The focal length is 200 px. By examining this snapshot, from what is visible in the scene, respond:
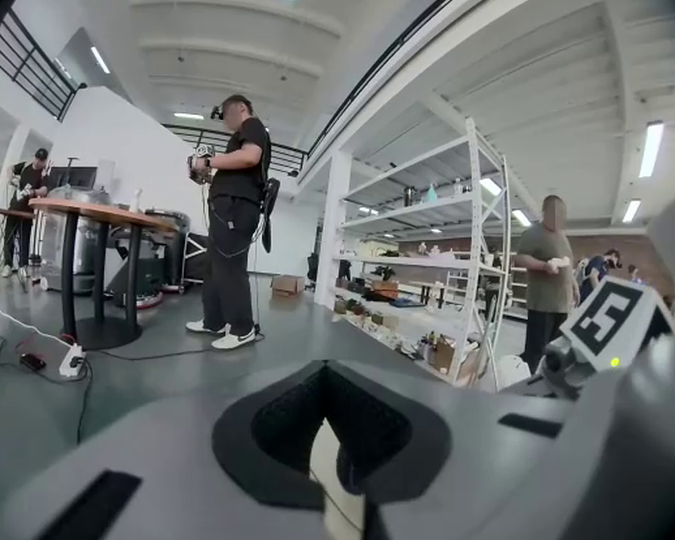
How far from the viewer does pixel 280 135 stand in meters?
6.655

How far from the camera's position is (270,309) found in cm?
219.8

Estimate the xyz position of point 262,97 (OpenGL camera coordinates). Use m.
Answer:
(-2.311, 5.557, -4.747)

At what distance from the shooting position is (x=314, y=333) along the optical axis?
169.9 centimetres

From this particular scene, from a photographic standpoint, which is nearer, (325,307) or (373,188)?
(373,188)

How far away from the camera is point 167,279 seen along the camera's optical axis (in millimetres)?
1970

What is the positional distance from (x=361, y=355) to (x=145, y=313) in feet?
6.004

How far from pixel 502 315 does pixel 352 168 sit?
3.154m

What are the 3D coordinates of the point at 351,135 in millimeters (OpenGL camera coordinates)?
(212, 1837, -2356)

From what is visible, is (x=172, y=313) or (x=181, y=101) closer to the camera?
(x=172, y=313)

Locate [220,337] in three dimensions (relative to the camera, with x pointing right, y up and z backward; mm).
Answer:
(-835, -496, -1248)

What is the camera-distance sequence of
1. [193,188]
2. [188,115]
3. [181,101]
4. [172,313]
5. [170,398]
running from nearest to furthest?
[170,398] → [172,313] → [193,188] → [181,101] → [188,115]

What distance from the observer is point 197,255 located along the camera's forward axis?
2.094 meters

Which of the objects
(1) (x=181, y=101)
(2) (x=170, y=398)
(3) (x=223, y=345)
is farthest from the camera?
(1) (x=181, y=101)

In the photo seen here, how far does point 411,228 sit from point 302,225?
429.8 cm

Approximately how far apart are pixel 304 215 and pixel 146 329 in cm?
542.5

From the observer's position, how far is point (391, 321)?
2.660 m

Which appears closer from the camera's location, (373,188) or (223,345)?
(223,345)

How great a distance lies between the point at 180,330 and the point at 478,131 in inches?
157.21

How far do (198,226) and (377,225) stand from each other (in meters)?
2.731

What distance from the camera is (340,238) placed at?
2.783 metres

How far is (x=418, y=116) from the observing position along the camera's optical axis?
80.02 inches

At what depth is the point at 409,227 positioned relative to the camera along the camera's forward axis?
7.208ft
